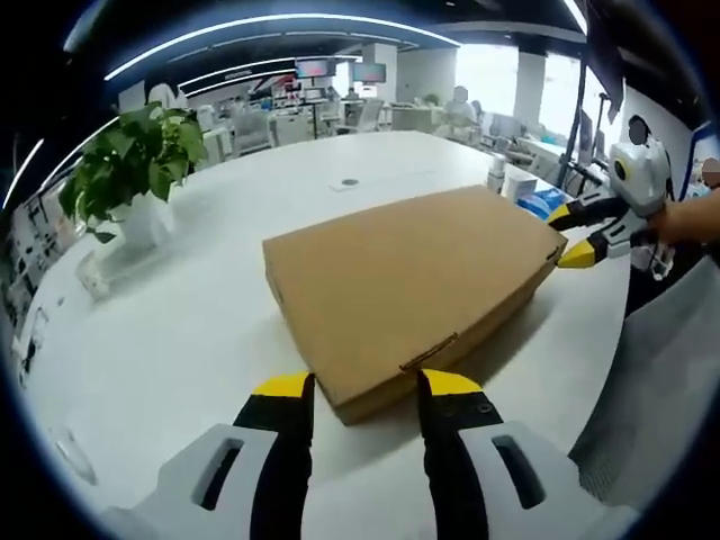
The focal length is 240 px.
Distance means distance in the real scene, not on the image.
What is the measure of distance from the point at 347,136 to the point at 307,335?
1071 mm

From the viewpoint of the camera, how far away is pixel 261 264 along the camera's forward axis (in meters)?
0.311

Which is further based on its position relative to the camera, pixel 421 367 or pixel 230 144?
pixel 230 144

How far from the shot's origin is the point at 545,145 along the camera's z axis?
1.744 m

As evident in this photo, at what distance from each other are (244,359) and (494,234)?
0.277m

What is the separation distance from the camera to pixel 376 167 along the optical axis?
618 millimetres

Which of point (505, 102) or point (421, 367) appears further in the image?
point (505, 102)

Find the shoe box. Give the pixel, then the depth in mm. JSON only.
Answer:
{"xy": [411, 295], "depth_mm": 150}

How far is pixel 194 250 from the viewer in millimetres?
342

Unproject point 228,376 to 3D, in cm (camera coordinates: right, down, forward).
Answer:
(-13.9, 10.8, 18.8)

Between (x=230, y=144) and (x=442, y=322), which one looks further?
(x=230, y=144)

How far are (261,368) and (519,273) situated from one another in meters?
0.248

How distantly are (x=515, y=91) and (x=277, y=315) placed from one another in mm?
5479

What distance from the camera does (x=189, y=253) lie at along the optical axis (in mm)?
335

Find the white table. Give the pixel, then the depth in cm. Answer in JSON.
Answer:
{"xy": [191, 326], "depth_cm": 22.7}

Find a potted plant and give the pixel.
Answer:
(126,174)

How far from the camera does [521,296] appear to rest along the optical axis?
17.4 centimetres

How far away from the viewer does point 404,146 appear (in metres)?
0.820

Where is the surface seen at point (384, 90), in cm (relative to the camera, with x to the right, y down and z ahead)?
(41.1, -467.0, 498.8)

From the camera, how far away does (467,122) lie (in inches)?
103.82
